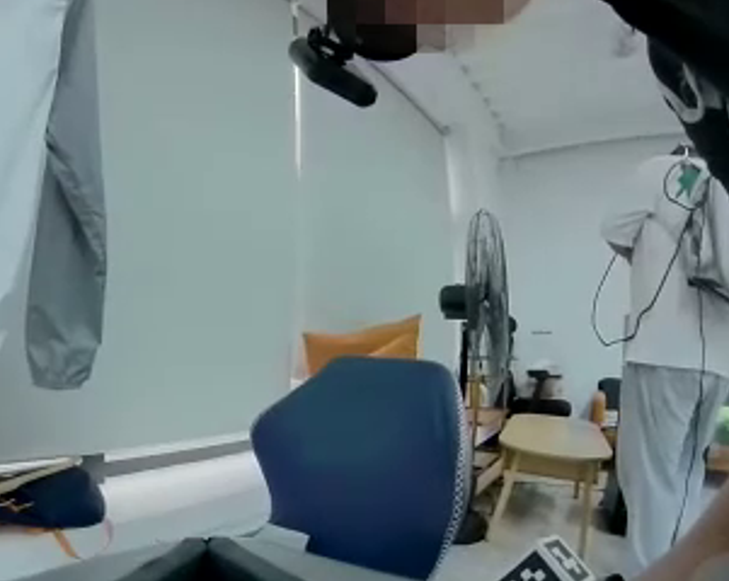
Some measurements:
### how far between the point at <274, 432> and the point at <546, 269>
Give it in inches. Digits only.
137.6

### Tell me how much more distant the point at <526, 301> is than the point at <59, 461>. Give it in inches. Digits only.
118.5

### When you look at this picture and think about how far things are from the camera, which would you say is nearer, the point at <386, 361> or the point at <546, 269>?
point at <386, 361>

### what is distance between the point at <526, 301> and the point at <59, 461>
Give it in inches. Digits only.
148.6

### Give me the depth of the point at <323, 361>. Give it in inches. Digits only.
56.2

